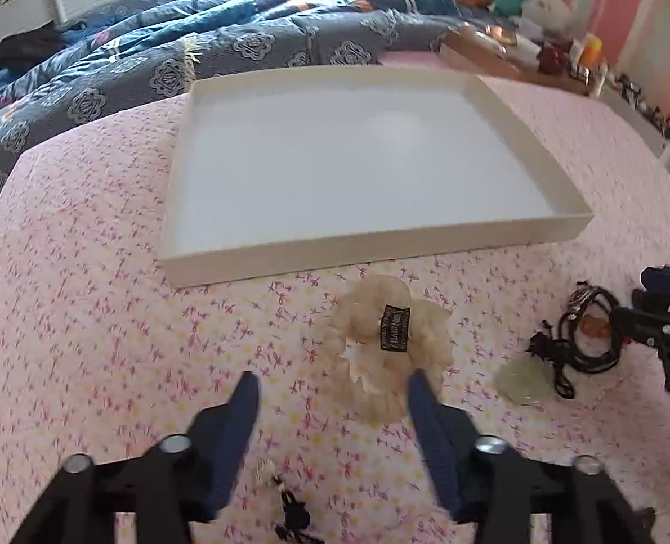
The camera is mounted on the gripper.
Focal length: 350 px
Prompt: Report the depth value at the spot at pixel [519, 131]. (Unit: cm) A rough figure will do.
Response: 31 centimetres.

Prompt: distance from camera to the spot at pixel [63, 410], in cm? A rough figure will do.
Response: 16 centimetres.

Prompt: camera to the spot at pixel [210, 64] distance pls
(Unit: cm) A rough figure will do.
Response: 55 centimetres.

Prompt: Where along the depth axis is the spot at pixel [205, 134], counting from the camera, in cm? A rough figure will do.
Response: 30 centimetres.

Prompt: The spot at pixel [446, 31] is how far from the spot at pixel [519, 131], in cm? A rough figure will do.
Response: 56 centimetres.

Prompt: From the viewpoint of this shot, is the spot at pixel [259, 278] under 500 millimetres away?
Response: Yes.

